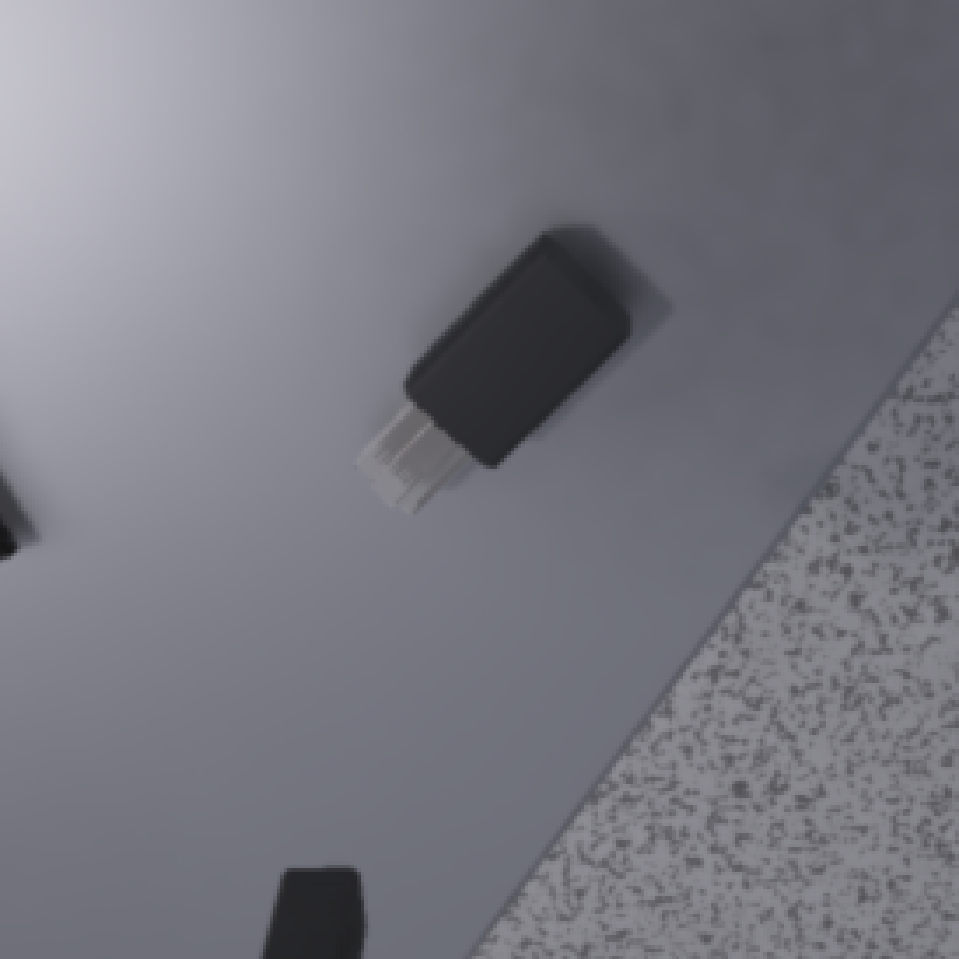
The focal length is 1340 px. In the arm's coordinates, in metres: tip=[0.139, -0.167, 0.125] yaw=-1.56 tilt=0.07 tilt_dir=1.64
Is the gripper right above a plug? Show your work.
Plug: at (495, 372)
Where the gripper would land: (658, 508)
Error right in the picture ≈ -0.024 m
Error up in the picture ≈ 0.027 m
Picture right, in the arm's axes = (cos(yaw), sin(yaw)) = (cos(-1.56), sin(-1.56)) = (0.011, -1.000)
Picture up, in the arm's axes = (-sin(yaw), cos(yaw)) = (1.000, 0.011)
Move = error right * picture right + error up * picture up = -0.024 * (0.011, -1.000) + 0.027 * (1.000, 0.011) = (0.027, 0.024) m
New position = tip + move = (0.139, -0.167) + (0.027, 0.024) = (0.166, -0.143) m
Length of the move = sqrt(0.027^2 + 0.024^2) = 0.036 m
Lined up (within 0.02 m)? 0.036 >= 0.02, so no
